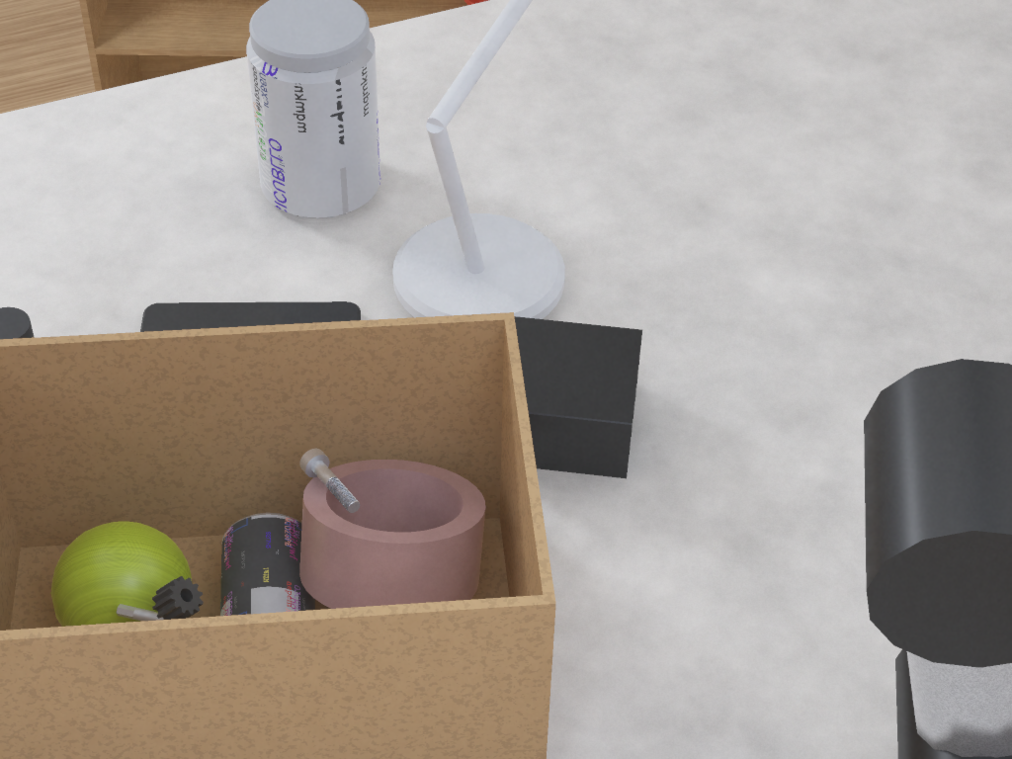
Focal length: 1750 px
What's the depth to the box at (x=579, y=393)?

43 in

Quick check: how far is the gear at (x=178, y=599) from the spot at (x=986, y=748)?

16 in

How far off is the bolt at (x=319, y=469) from whoever took this picture?

38 in

